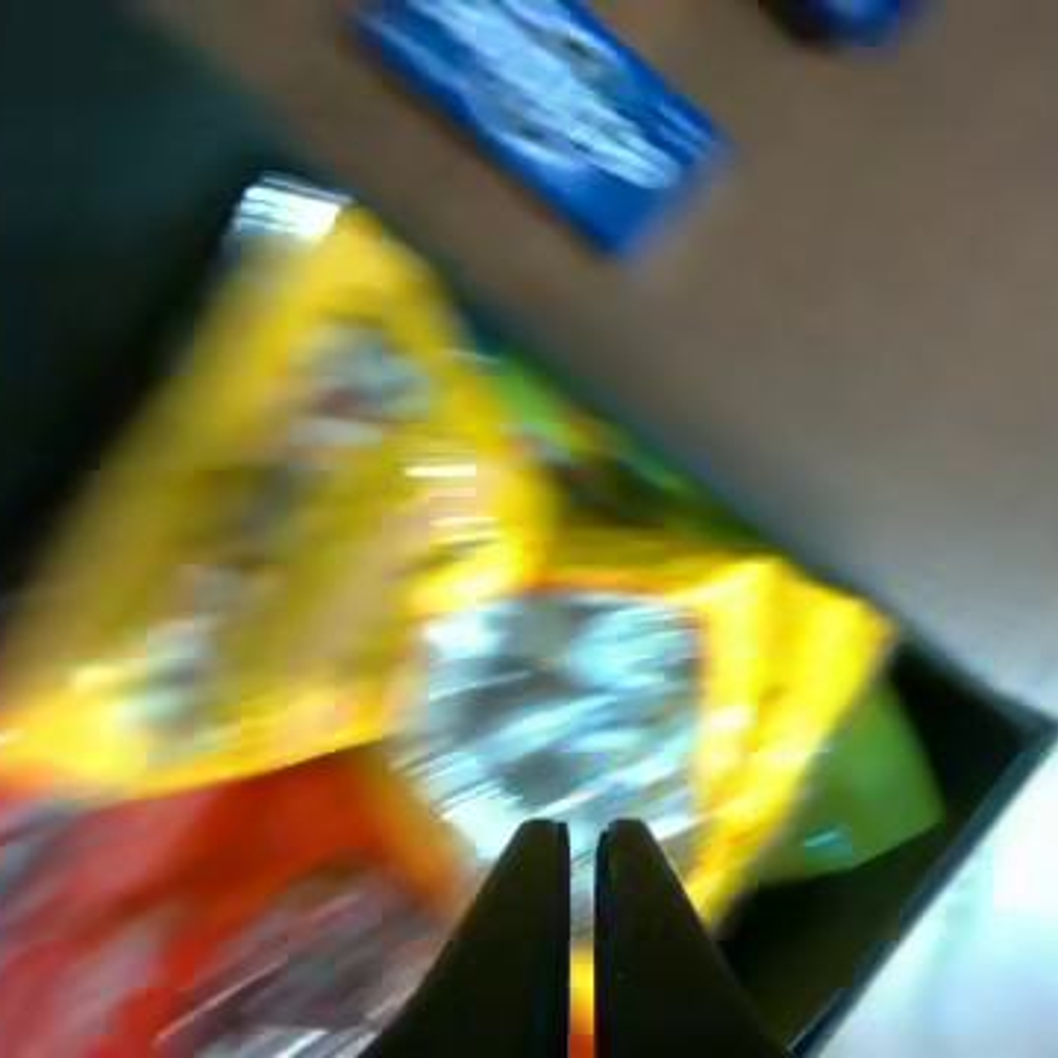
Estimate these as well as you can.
If the arm slides the yellow packet @ <312, 509> to the right in the image, does that move it toward or away from the blue packet @ <559, 101>?
a. toward b. away from
Answer: a
Would a leftward swipe starting at the blue packet @ <559, 101>, as seen by the camera, head toward the yellow packet @ <312, 509>?
a. no b. yes
Answer: b
